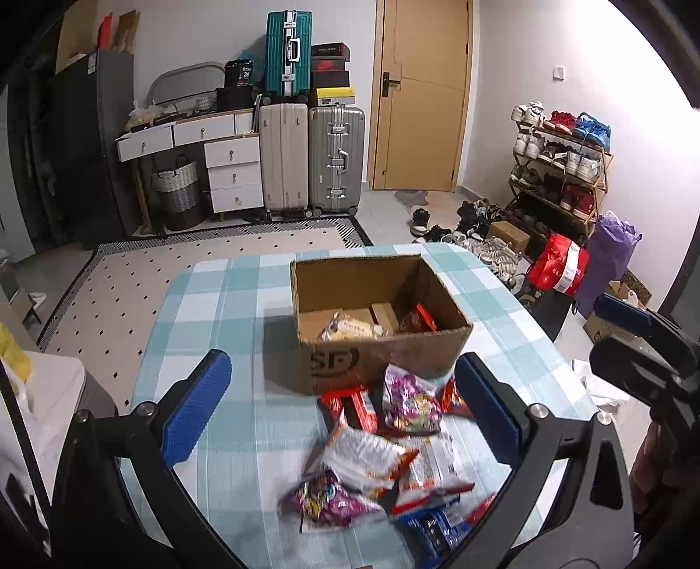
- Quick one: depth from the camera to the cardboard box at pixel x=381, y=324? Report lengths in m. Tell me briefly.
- About 0.4 meters from the camera.
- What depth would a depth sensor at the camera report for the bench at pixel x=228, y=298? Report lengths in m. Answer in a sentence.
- It's roughly 0.5 meters from the lens.
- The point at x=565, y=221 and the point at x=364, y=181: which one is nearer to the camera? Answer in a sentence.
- It looks like the point at x=565, y=221 is nearer.
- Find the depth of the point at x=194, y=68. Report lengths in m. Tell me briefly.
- About 1.3 meters from the camera.
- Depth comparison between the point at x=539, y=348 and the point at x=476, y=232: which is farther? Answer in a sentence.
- The point at x=476, y=232 is further away.
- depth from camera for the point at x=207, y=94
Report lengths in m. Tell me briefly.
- Close to 1.4 meters.
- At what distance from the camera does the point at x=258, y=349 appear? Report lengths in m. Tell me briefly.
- 0.4 meters from the camera.
